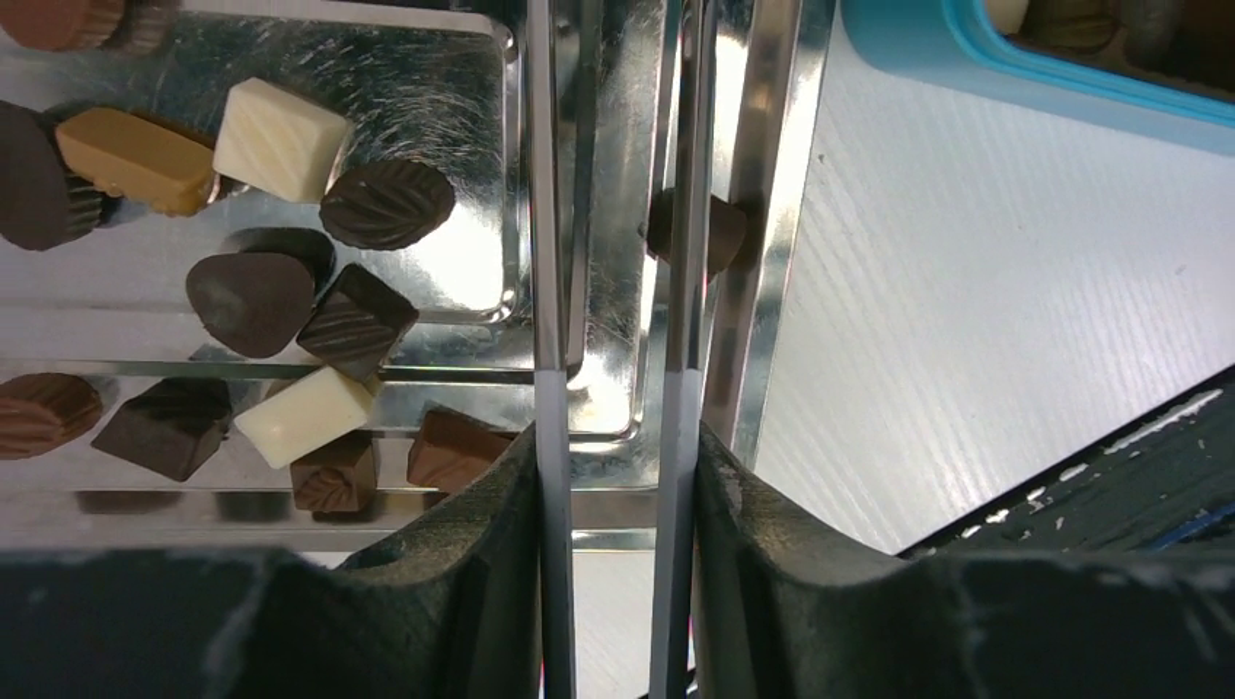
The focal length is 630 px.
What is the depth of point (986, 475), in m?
0.250
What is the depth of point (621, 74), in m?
0.180
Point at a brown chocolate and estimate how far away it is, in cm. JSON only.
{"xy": [456, 450], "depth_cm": 20.6}
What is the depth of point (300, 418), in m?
0.192
